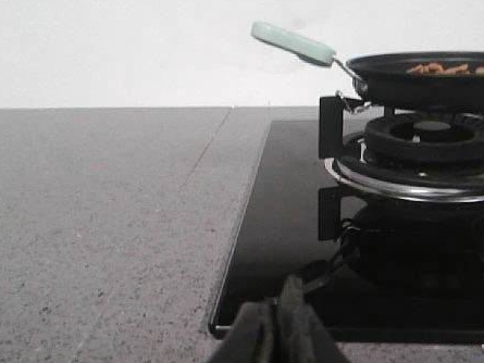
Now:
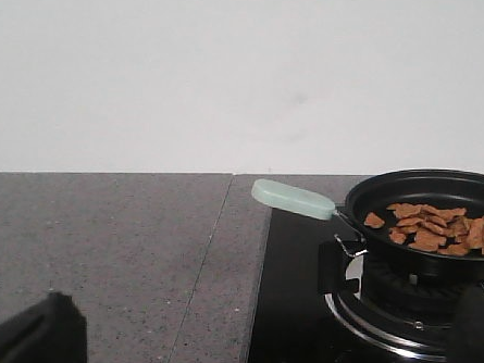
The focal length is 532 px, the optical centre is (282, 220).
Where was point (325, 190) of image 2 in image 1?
hidden
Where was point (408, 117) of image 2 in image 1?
[407, 42]
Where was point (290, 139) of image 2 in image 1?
[290, 67]
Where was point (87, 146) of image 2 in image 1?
[86, 78]
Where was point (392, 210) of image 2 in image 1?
hidden
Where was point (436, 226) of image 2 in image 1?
hidden
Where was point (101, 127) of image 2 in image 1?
[100, 57]
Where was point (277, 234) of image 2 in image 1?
[277, 138]
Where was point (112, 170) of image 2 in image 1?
[110, 104]
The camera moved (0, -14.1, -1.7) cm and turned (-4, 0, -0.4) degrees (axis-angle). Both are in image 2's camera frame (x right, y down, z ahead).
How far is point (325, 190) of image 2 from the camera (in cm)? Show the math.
Match in image 1: hidden, so can't triangulate
Depth: about 67.7 cm
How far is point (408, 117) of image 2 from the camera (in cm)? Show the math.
Match in image 1: (407, 42)
Lens distortion: small
Corrected for the turn = (407, 42) rotated by (4, 0, 0.4) degrees = (412, 1)
Parallax in y = 1 - 117 = -116 px
Pixels from centre = 1 - 220 = -219 px
Depth = (focal length * move down - pixels from centre * move ahead) / parallax = (532 * (-14.1) - (-219) * (-1.7)) / (-116) = (-7501.2 - 372.3) / (-116) = -7873.5 / (-116) = 67.9 cm
